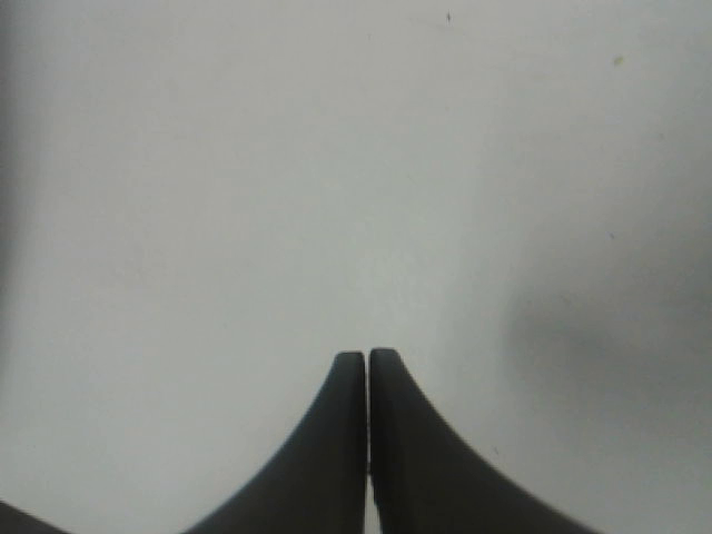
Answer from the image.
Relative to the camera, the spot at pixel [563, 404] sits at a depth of 193 millimeters.
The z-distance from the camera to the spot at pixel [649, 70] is 191 millimeters.
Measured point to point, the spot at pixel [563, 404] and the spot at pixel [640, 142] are 93 millimeters apart.
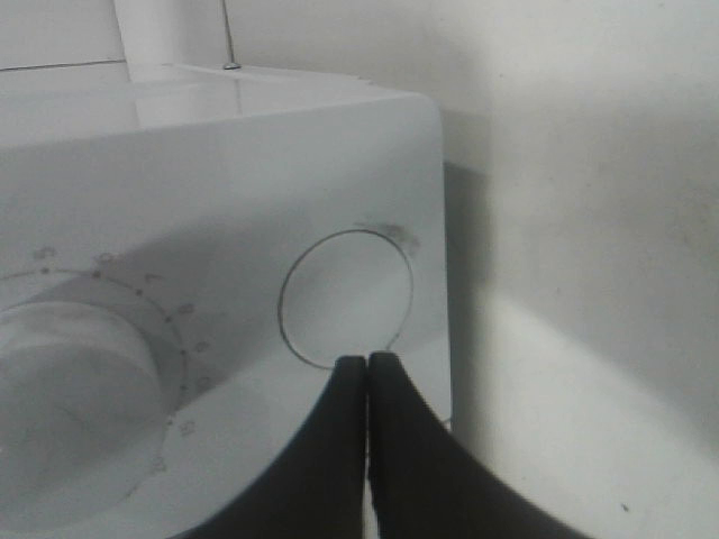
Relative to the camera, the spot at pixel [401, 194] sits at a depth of 128 millimeters.
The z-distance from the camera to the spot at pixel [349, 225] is 124 millimeters.
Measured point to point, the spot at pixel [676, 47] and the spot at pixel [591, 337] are 60 millimeters apart.
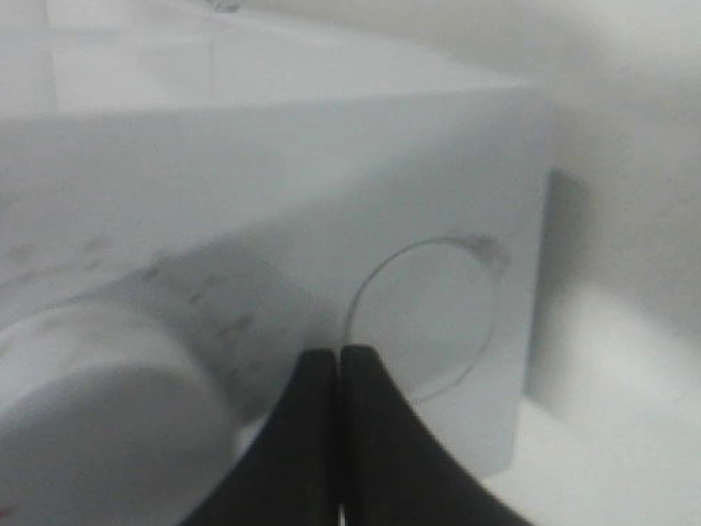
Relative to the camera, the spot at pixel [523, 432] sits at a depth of 175 millimeters.
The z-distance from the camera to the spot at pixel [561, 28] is 146 millimeters.
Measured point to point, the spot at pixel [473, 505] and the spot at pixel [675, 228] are 78 millimeters apart.
